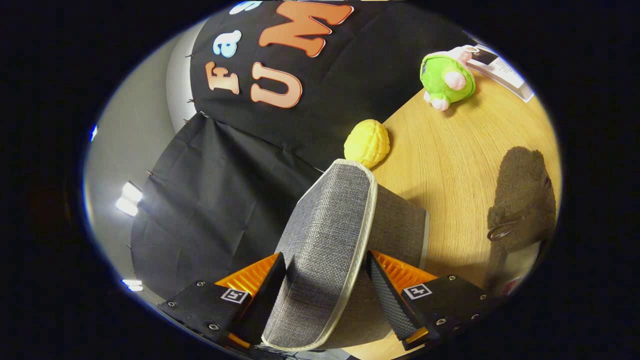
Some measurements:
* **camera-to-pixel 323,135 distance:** 86.6 cm
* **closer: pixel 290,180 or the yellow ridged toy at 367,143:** the yellow ridged toy at 367,143
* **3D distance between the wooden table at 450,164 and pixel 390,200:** 15.6 cm
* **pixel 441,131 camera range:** 26.2 cm
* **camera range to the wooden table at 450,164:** 21.8 cm
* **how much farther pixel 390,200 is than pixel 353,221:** 4.7 cm
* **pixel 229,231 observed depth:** 86.4 cm
